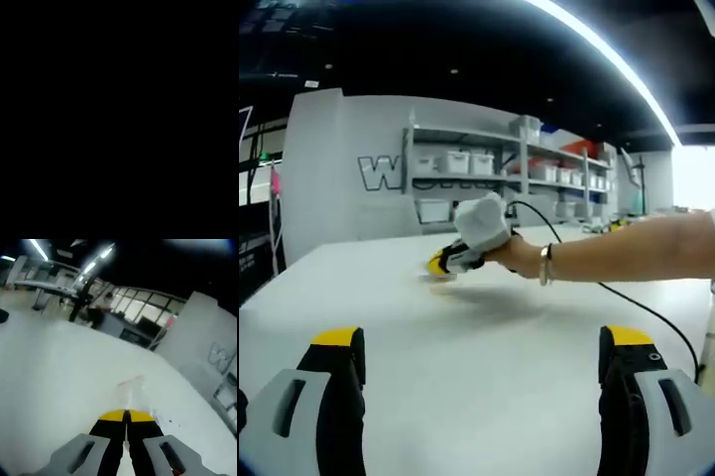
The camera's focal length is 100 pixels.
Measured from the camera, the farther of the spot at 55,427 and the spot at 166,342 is the spot at 166,342.
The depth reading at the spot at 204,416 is 1.0ft.
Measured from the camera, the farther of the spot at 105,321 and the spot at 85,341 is the spot at 105,321.
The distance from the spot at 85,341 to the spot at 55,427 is 0.9ft.
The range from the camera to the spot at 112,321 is 7.1ft.
